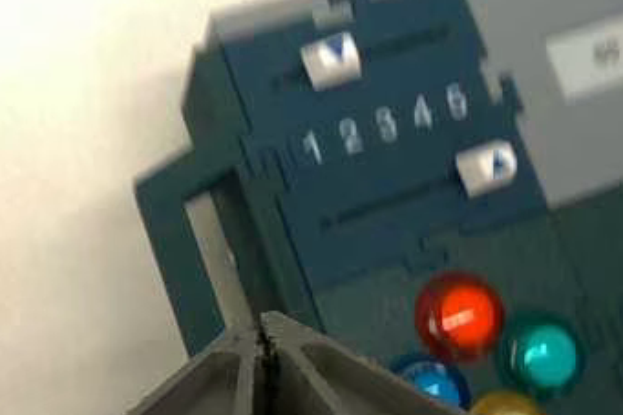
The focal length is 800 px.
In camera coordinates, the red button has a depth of 28.0 cm.
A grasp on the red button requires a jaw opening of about 3.0 cm.
